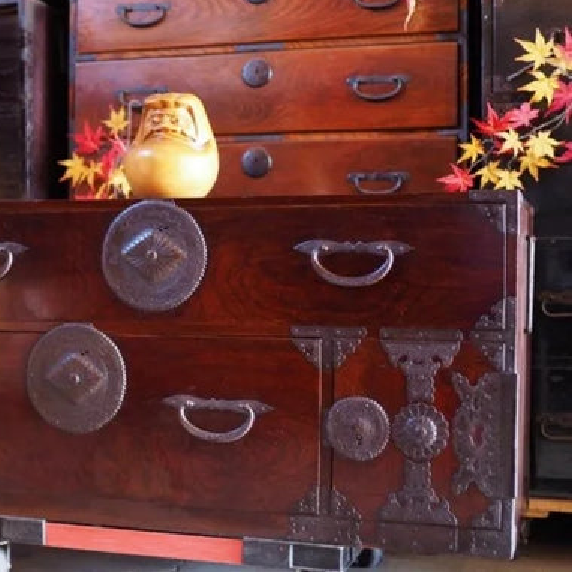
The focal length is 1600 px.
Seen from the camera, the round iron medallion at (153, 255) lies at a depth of nine feet.
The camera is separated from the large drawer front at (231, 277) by eight feet.
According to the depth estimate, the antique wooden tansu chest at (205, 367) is eight feet from the camera.
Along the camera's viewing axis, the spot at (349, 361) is eight feet out.
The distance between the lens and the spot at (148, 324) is nine feet.
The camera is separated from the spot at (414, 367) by eight feet.
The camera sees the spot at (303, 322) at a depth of eight feet.
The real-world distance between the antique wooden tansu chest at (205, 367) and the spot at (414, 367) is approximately one foot.
